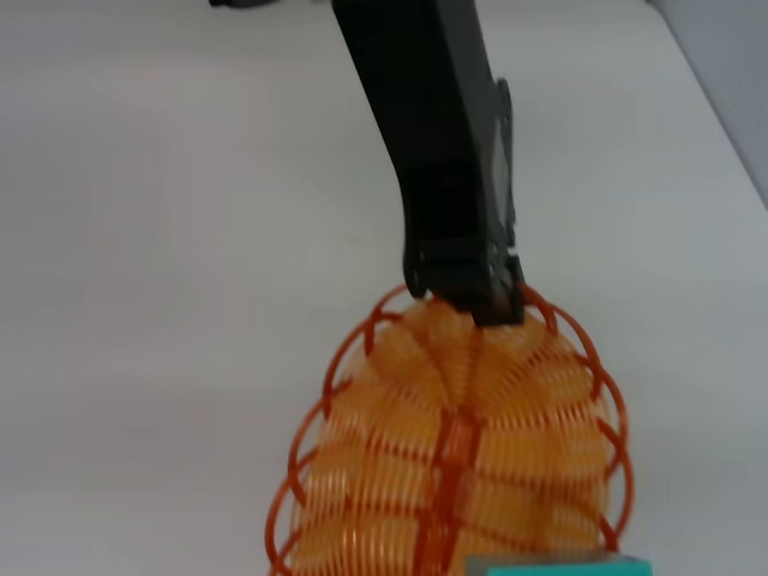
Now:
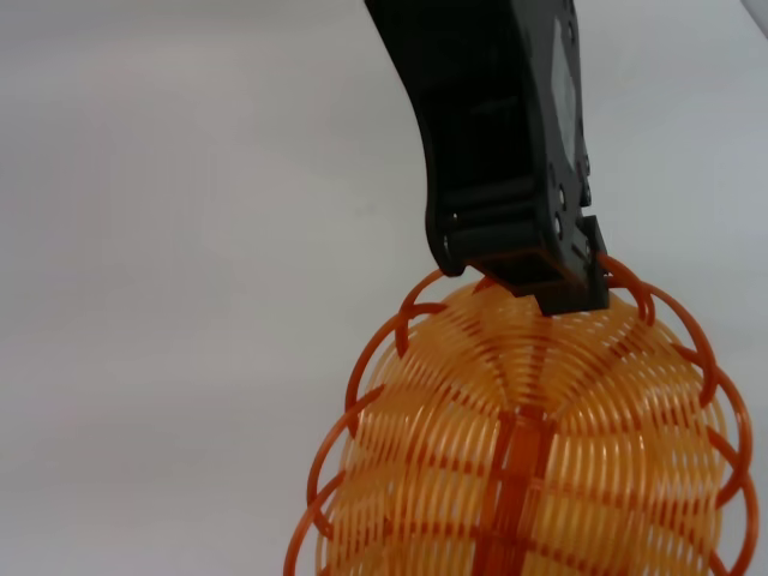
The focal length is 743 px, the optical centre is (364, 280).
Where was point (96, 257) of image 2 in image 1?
[94, 254]
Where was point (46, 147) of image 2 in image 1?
[52, 150]
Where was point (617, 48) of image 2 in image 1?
[567, 106]
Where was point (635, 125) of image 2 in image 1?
[577, 174]
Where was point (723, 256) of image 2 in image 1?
[642, 293]
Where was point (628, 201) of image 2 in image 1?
[566, 239]
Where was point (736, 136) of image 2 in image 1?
[661, 190]
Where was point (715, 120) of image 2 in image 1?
[645, 176]
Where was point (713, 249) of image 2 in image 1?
[634, 286]
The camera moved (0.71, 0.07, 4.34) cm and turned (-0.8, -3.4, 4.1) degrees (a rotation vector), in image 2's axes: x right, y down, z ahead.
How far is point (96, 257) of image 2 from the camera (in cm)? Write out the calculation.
In image 1: (94, 254)
Lens distortion: small
Corrected for the turn = (94, 254) rotated by (0.8, 3.4, -4.1) degrees = (141, 262)
Parallax in x = 141 - 96 = 45 px
Pixels from centre = 141 - 364 = -223 px
Depth = (focal length * move right - pixels from centre * move ahead) / parallax = (743 * 0.71 - (-223) * 4.34) / 45 = (527.53 - (-967.82)) / 45 = 1495.35 / 45 = 33.2 cm
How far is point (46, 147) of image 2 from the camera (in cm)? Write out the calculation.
In image 1: (52, 150)
Lens distortion: small
Corrected for the turn = (52, 150) rotated by (0.8, 3.4, -4.1) degrees = (93, 163)
Parallax in x = 93 - 46 = 47 px
Pixels from centre = 93 - 364 = -271 px
Depth = (focal length * move right - pixels from centre * move ahead) / parallax = (743 * 0.71 - (-271) * 4.34) / 47 = (527.53 - (-1176.14)) / 47 = 1703.67 / 47 = 36.2 cm
